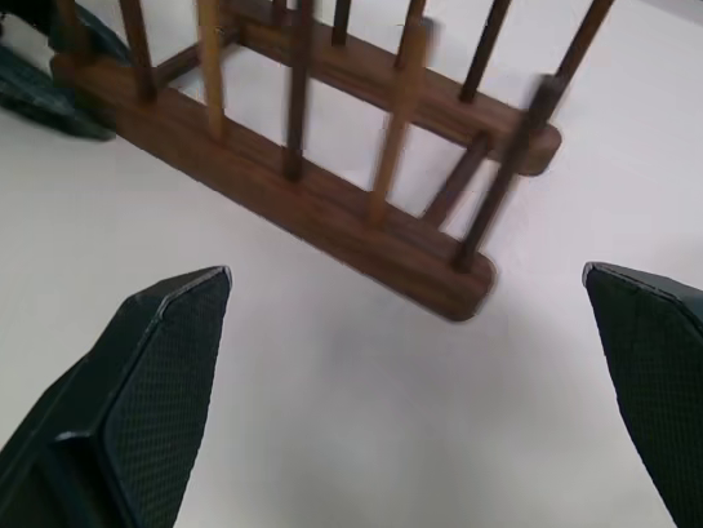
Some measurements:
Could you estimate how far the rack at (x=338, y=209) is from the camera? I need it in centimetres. It's about 19.8 cm away.
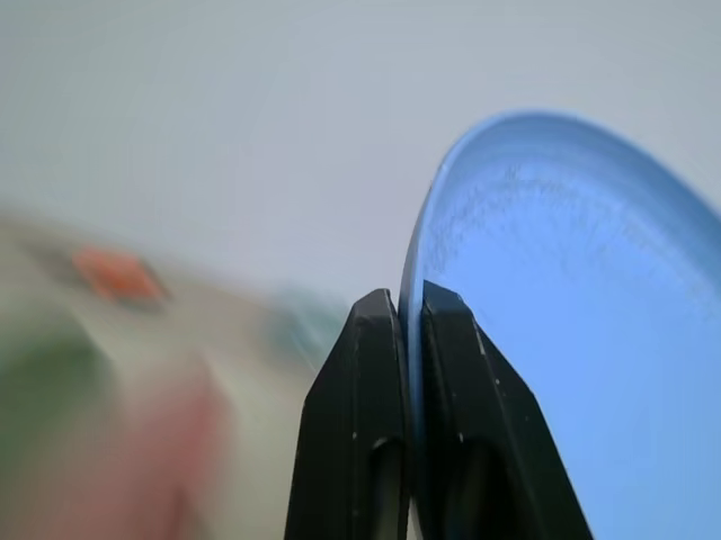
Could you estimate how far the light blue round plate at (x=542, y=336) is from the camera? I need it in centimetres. It's about 13.9 cm away.
